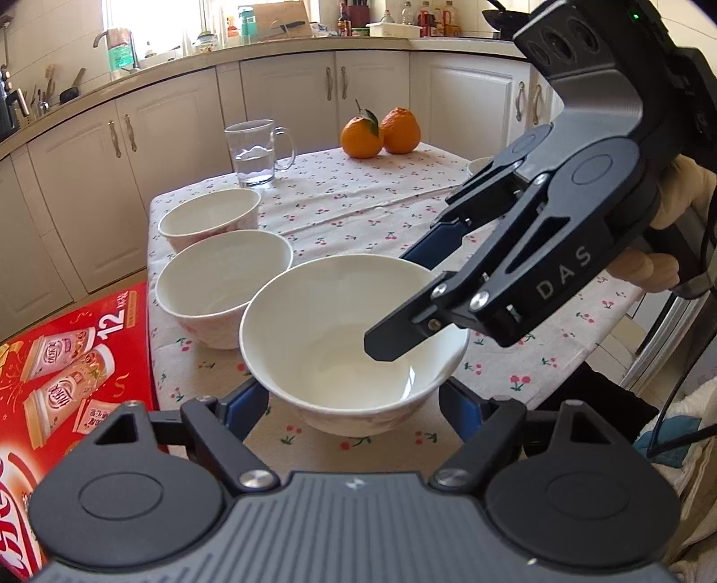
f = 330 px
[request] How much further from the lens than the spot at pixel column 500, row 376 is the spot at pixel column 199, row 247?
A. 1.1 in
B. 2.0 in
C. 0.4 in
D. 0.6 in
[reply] B. 2.0 in
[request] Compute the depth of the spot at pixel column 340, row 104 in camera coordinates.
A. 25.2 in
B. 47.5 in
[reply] B. 47.5 in
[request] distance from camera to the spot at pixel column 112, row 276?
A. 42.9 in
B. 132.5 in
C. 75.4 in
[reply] A. 42.9 in
